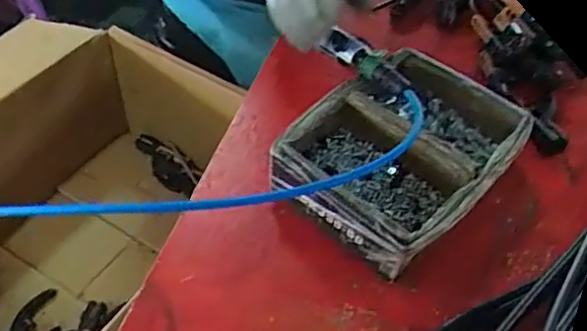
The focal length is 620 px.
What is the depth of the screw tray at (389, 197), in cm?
68.5
